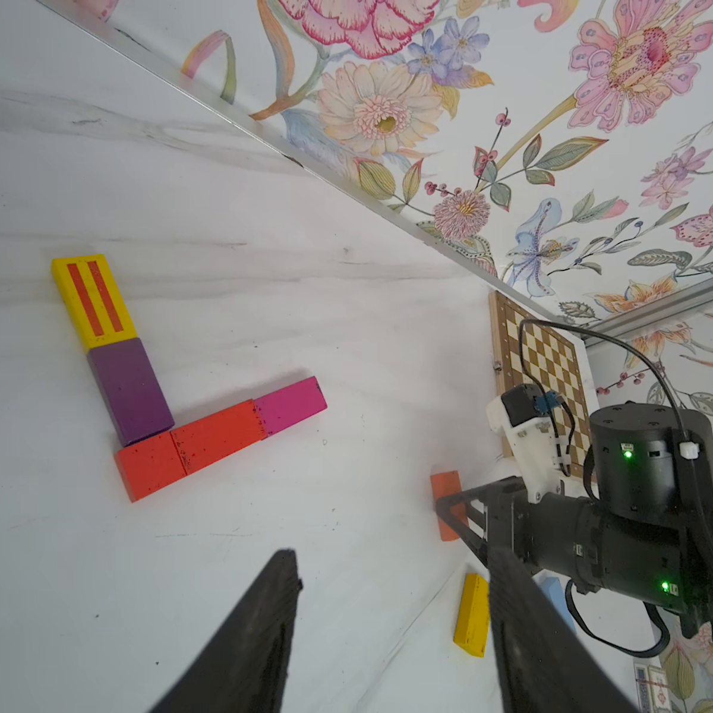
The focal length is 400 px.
**gripper to the purple block at (120,365): go left or go right?**
left

**Figure out the distance from the fingertips to the yellow block at (97,308). Measure in m. Number only.**
0.26

**In the approach direction, what's the distance between the fingertips and the red block at (219,434), in m? Number only.**
0.16

**How long is a straight line from the fingertips to the magenta block at (295,402), in m? Number only.**
0.24

